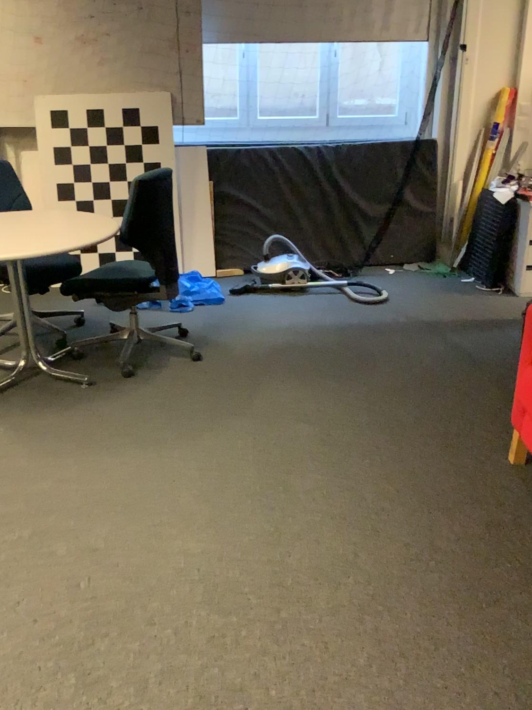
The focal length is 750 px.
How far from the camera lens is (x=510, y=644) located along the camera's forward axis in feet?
6.64

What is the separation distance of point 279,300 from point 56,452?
2.21 metres

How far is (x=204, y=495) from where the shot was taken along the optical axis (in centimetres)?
273

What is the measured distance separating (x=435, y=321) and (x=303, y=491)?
2071 mm

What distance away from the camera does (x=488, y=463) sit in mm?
2937

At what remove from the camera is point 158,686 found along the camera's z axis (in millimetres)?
1877

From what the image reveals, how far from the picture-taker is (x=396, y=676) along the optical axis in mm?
1914

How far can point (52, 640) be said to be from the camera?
203 cm

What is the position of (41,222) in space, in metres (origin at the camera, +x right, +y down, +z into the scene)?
(-1.11, -0.66, 3.73)

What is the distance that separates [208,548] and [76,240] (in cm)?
173

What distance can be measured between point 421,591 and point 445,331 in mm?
2334

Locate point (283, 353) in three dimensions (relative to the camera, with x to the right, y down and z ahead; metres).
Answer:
(0.09, -0.01, 4.03)

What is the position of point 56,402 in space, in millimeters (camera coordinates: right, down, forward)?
(-970, 222, 3462)

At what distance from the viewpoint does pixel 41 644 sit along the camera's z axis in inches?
79.3

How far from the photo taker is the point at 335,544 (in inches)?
96.3

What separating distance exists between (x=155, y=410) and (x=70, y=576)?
46.6 inches

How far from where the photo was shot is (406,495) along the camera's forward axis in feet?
8.94

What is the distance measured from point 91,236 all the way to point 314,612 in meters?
2.11
